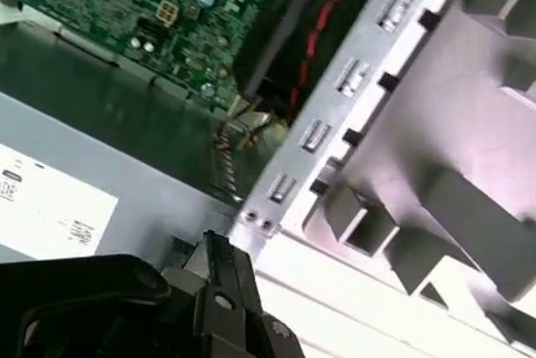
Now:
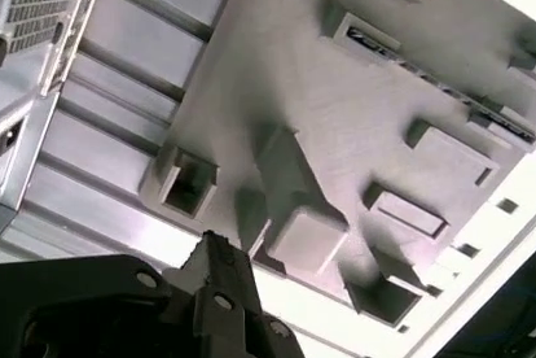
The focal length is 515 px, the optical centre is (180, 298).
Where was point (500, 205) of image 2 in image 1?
out of view
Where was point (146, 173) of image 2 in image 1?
[313, 210]
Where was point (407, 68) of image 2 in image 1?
out of view
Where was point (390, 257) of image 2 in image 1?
hidden
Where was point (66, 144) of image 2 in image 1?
hidden
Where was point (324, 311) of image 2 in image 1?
[460, 338]
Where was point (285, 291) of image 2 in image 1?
[426, 319]
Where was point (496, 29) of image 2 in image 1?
out of view
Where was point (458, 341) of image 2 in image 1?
hidden
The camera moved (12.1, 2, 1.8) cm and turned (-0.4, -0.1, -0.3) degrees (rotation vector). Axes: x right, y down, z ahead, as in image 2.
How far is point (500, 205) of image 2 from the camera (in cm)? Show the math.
Match in image 1: out of view, so can't triangulate
Depth by eye ≈ 36.1 cm
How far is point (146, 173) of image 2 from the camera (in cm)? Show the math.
Match in image 1: (313, 210)
Lens distortion: small
Corrected for the turn = (313, 210) rotated by (0.4, 0.1, 0.3) degrees = (315, 207)
Shift in x = 315 − 146 = 169 px
Pixels from centre = 315 − 180 = 135 px
Depth = (focal length × move right − pixels from centre × move ahead) ÷ shift = (515 × 12.1 − 135 × 1.8) ÷ 169 = (6231.5 − 243) ÷ 169 = 5988.5 ÷ 169 = 35.4 cm
